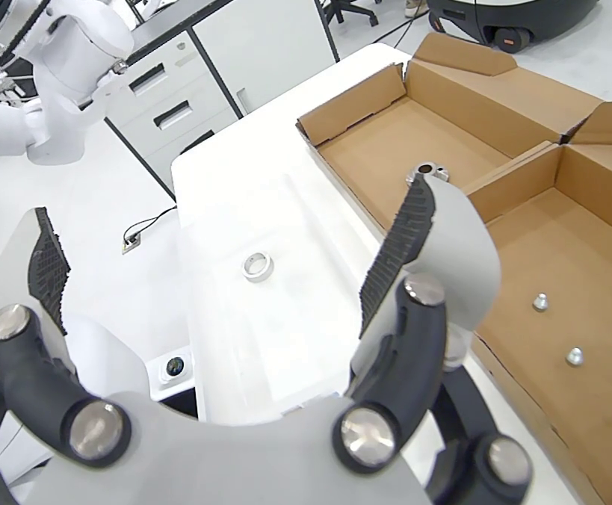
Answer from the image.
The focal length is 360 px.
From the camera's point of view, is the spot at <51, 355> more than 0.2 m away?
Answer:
no
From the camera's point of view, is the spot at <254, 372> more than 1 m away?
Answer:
no
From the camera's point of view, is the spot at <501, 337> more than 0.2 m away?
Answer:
yes
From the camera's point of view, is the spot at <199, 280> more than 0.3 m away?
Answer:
yes
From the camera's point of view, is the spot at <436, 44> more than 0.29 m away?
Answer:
yes
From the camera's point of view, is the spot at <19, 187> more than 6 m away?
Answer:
no
